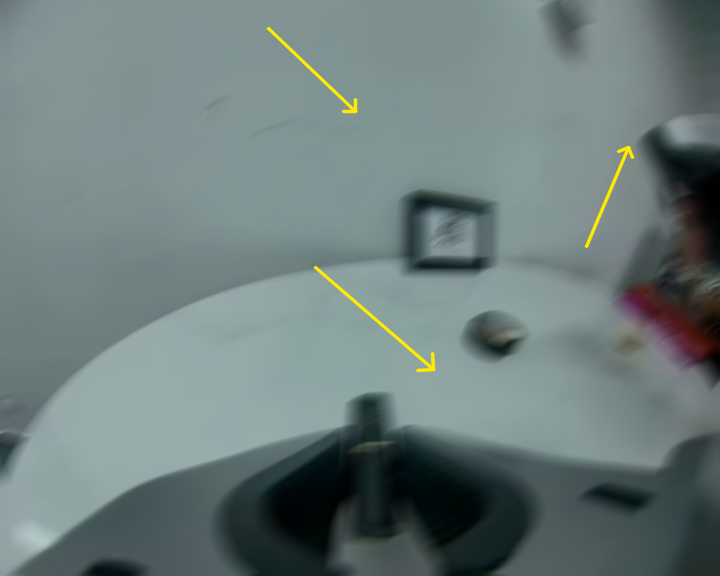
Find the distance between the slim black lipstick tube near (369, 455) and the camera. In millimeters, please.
Depth: 94 millimeters.
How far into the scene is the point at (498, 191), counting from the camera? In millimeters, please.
The camera is 351 millimeters from the point at (498, 191).
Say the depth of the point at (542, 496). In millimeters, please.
Looks like 33 millimeters.
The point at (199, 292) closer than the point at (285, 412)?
No
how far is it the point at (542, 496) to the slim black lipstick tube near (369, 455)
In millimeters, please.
Best guess: 81 millimeters.
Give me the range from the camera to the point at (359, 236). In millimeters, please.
Maybe 335 millimeters.
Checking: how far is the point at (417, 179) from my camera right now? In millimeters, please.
315 millimeters, roughly.
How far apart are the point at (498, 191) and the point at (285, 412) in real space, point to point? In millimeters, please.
Just about 448 millimeters.
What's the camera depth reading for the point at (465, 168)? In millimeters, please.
Depth: 321 millimeters.
